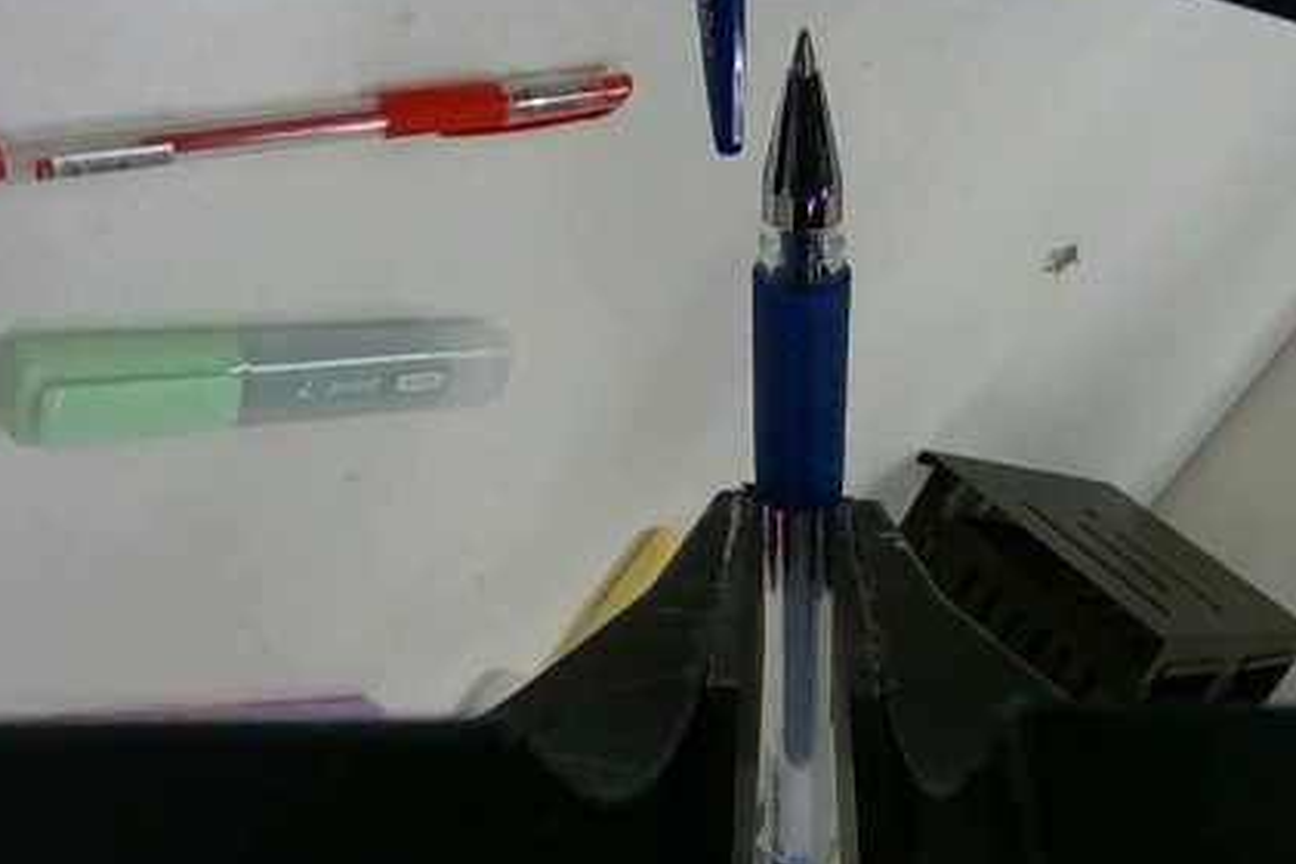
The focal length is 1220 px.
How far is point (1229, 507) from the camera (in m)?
0.699
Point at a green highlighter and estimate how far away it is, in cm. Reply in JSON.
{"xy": [69, 387], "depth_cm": 25.0}
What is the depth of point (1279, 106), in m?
0.564
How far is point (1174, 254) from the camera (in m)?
0.572
